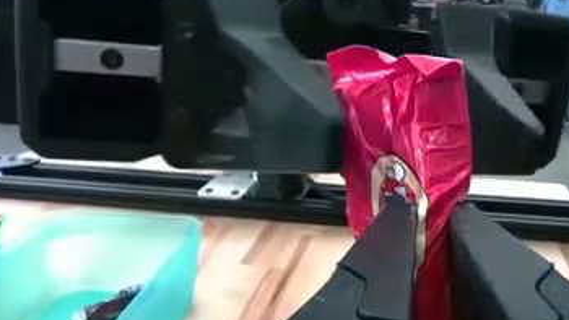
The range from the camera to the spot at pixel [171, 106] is 158 millimeters.
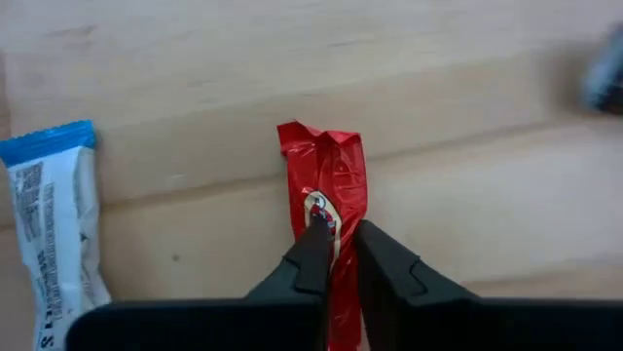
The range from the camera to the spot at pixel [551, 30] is 132 millimeters.
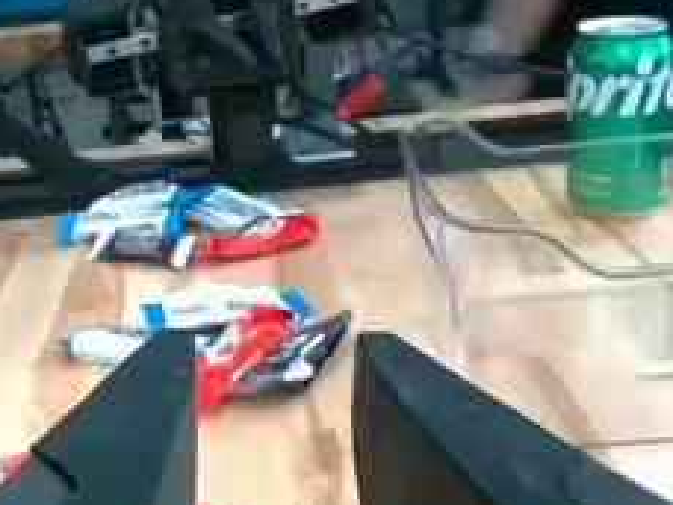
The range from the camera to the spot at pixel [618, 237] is 623 millimeters.
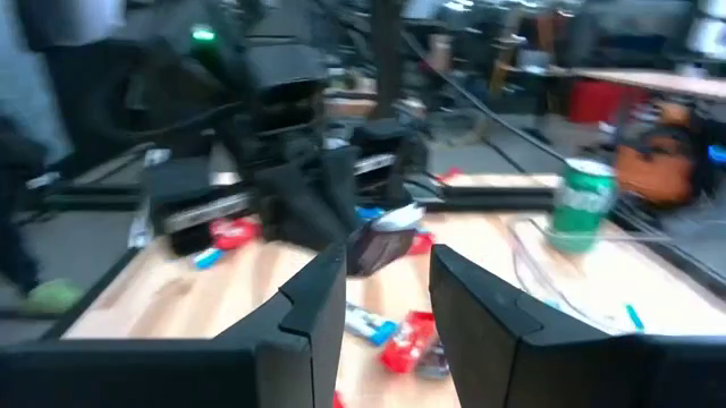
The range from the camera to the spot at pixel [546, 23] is 3827 millimeters.
